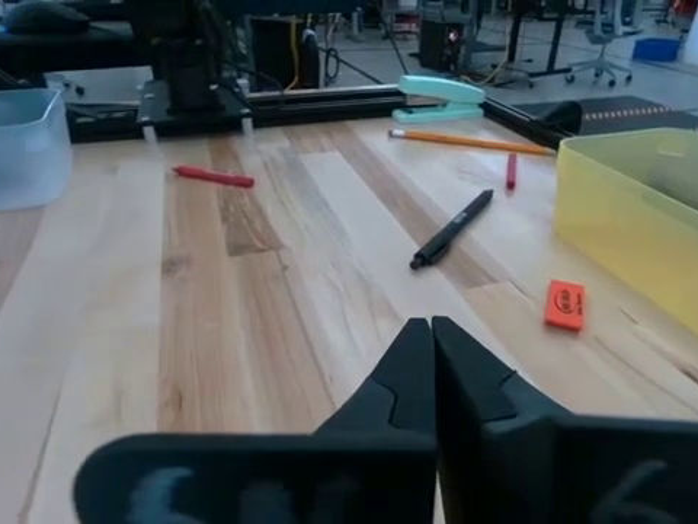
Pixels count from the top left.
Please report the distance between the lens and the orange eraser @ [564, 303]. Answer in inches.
Around 10.9 inches
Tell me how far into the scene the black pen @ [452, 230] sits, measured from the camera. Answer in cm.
Around 35.0 centimetres
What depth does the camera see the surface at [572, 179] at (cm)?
Around 32.6 centimetres
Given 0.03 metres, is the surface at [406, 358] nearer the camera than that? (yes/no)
No
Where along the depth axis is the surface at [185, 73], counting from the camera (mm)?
Around 530 millimetres
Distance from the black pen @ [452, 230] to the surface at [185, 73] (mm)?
Around 365 millimetres
